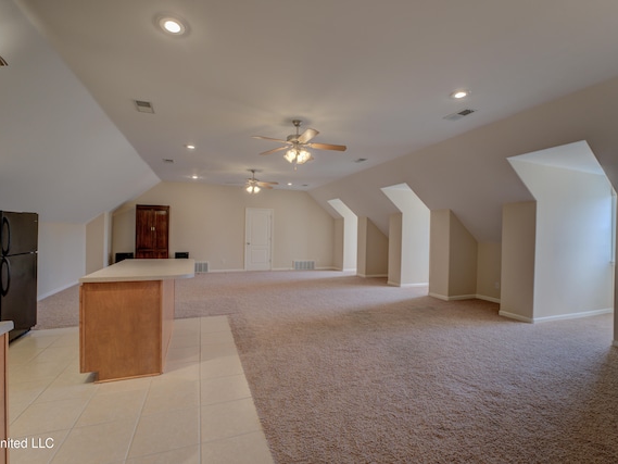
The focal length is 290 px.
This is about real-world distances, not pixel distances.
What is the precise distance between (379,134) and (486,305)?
388cm

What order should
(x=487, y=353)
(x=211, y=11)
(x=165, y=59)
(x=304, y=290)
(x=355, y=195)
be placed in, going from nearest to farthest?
(x=211, y=11) < (x=165, y=59) < (x=487, y=353) < (x=304, y=290) < (x=355, y=195)

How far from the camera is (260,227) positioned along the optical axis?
9.60 metres

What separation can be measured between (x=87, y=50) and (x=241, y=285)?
5.59 m

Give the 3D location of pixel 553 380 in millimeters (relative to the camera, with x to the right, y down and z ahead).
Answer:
(2242, 1367, 2716)

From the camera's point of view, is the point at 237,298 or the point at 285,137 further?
the point at 237,298

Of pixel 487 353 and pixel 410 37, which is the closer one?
pixel 410 37

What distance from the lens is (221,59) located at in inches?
94.4

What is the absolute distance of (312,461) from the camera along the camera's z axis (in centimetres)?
171

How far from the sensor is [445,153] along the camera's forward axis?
4.57 meters

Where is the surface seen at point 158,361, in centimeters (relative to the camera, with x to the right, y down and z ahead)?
(-137, 118, 267)

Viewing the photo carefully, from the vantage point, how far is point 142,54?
236cm

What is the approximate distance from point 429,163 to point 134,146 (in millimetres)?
4999

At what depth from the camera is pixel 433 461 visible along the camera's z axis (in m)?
1.73

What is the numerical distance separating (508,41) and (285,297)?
505 centimetres

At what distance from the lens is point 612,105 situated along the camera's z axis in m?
2.69

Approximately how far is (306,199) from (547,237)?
22.6 ft

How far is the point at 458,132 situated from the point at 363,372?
3282mm

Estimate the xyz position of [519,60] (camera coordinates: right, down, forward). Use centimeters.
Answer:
(166, -135, 233)

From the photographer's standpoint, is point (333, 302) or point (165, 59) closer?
point (165, 59)

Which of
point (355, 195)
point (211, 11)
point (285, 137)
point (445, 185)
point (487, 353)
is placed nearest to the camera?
point (211, 11)

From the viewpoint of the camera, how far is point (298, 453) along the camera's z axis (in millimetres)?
1766

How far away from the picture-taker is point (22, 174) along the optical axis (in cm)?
350
